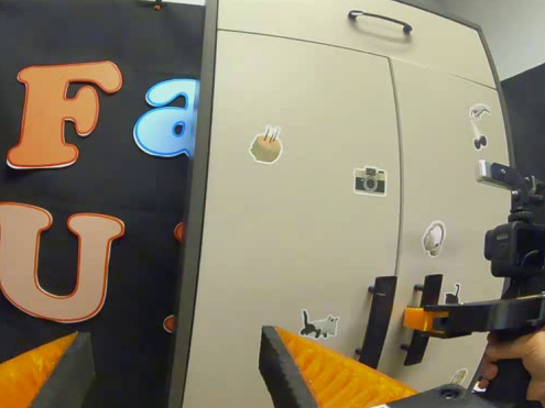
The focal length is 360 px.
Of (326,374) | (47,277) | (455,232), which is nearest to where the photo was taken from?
(326,374)

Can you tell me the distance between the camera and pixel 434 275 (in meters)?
0.443

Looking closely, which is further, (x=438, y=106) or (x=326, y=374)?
(x=438, y=106)

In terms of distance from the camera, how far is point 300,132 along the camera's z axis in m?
0.423

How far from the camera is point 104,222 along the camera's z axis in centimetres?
72.1

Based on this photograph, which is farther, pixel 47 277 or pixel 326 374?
pixel 47 277

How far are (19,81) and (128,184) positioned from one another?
43.5 cm

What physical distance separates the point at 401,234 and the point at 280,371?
14.70 inches

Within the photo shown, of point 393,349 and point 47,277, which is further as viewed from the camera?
point 47,277

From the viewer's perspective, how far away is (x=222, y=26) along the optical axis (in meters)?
0.413

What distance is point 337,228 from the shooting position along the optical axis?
1.395ft

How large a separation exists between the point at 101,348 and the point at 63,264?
0.255 metres

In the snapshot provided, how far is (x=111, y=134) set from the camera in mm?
744

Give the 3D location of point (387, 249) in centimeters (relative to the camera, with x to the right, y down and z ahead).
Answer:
(15.2, 6.7, 44.2)

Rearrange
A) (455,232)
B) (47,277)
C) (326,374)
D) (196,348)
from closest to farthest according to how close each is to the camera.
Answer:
(326,374), (196,348), (455,232), (47,277)

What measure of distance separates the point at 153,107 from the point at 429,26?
0.654m

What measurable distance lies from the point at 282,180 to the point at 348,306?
0.196m

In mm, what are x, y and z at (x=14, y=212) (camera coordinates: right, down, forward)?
(-583, 36, 651)

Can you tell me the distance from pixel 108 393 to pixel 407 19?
1137mm

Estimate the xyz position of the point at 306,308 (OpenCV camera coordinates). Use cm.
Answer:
(4.7, 14.1, 40.8)

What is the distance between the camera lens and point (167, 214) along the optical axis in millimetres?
771

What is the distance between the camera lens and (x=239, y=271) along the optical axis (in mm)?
389

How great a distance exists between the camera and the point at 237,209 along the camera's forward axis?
394 mm
